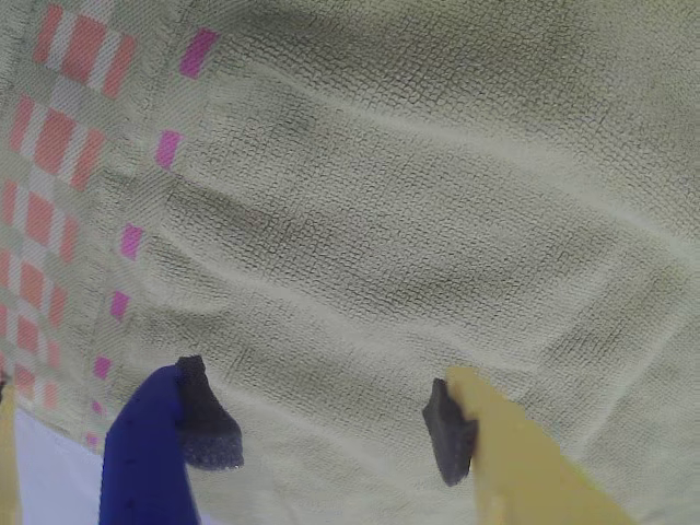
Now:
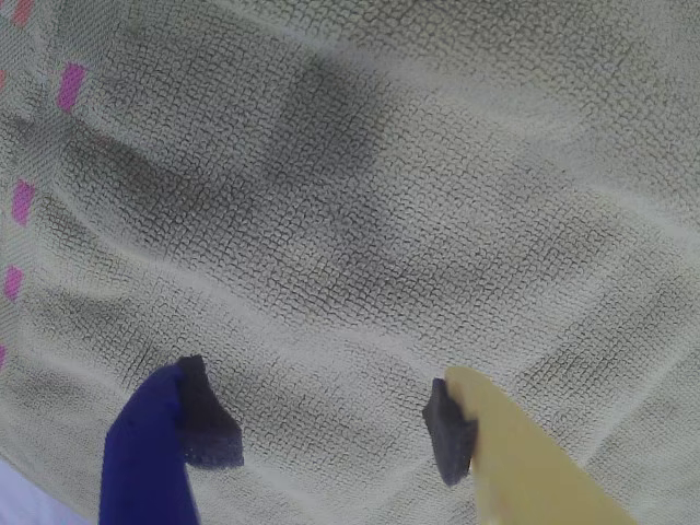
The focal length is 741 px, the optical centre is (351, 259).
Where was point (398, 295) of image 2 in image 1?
[447, 295]
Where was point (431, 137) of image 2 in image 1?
[465, 176]
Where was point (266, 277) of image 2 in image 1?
[344, 288]
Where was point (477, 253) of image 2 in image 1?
[505, 259]
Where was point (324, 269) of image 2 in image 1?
[389, 279]
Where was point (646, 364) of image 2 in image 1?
[647, 337]
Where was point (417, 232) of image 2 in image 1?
[458, 246]
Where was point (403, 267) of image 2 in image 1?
[449, 273]
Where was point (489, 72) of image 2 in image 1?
[504, 135]
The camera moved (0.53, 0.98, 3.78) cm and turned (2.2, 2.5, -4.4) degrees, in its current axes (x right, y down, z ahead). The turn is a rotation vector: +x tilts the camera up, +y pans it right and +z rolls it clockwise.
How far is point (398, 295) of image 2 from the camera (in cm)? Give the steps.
In image 1: (447, 295)
Lens distortion: small
Corrected for the turn = (447, 295) rotated by (-2.2, -2.5, 4.4) degrees = (410, 329)
Shift in y = 329 - 295 = 34 px
Pixels from centre = 329 - 259 = 70 px
Depth = (focal length × move down - pixels from centre × move ahead) / shift = (741 × 0.98 - 70 × 3.78) / 34 = (726.18 - 264.6) / 34 = 461.58 / 34 = 13.6 cm
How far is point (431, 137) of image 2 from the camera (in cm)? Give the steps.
In image 1: (465, 176)
Lens distortion: small
Corrected for the turn = (465, 176) rotated by (-2.2, -2.5, 4.4) degrees = (437, 213)
Shift in y = 213 - 137 = 76 px
Pixels from centre = 213 - 259 = -46 px
Depth = (focal length × move down - pixels from centre × move ahead) / shift = (741 × 0.98 - (-46) × 3.78) / 76 = (726.18 - (-173.88)) / 76 = 900.06 / 76 = 11.8 cm
